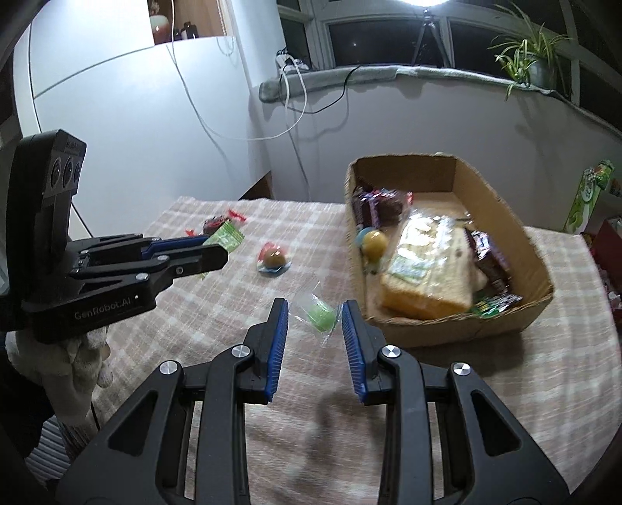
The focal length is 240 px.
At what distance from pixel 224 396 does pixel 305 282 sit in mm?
193

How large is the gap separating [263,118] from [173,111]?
0.335 meters

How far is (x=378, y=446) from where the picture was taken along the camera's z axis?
0.384ft

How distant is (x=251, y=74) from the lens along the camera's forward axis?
23.84 inches

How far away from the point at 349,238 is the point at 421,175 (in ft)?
0.669

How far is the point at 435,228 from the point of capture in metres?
0.205

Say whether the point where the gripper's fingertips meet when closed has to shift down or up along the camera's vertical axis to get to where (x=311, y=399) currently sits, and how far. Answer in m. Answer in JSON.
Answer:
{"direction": "down", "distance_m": 0.081}

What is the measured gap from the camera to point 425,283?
0.562 feet

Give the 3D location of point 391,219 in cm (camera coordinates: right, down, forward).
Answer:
(9.7, -3.2, 28.4)

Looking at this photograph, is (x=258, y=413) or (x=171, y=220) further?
(x=171, y=220)

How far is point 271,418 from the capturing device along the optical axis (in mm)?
145

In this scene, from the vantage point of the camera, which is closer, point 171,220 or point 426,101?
point 171,220

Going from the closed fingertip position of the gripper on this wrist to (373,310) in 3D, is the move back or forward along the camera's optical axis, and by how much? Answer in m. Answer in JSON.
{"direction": "forward", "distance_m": 0.071}

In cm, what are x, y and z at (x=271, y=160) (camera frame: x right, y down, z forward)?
(-14.5, -30.0, 80.1)

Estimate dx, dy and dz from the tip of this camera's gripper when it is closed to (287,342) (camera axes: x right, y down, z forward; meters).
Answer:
(-0.023, 0.049, 0.070)

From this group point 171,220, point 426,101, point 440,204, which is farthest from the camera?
point 426,101

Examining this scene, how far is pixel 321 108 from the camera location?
61.3cm

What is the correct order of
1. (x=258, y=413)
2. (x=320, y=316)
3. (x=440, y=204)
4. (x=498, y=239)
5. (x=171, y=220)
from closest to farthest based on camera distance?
(x=320, y=316), (x=258, y=413), (x=498, y=239), (x=440, y=204), (x=171, y=220)

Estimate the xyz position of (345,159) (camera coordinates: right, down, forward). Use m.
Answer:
(0.099, -0.263, 0.696)

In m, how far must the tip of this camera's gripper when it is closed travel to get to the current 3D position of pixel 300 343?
0.084

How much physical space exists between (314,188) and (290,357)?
691 millimetres

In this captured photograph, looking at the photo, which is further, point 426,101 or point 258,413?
point 426,101

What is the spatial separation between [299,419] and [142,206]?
0.486m

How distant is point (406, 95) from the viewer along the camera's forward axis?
497 mm

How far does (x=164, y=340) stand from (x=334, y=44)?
151.0 cm

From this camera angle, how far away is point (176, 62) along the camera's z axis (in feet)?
1.226

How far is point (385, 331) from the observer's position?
13.7cm
